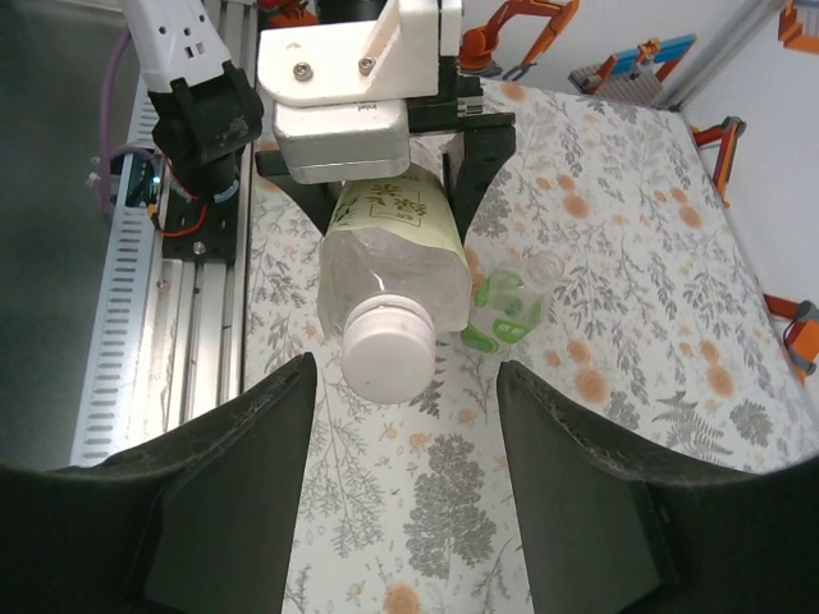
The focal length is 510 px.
Answer false or true: the bottle near column 513, row 301 is to the left of the white cap near column 388, row 354. Format: JSON
Answer: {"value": "false"}
In 'from the camera, the bottle near column 513, row 301 is on the ___ of the white cap near column 388, row 354', which option is correct, right or left? Format: JSON
Answer: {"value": "right"}
If the bottle near column 513, row 301 were laid flat and centered on top of the white cap near column 388, row 354, would it overhang the edges? Format: JSON
Answer: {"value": "yes"}
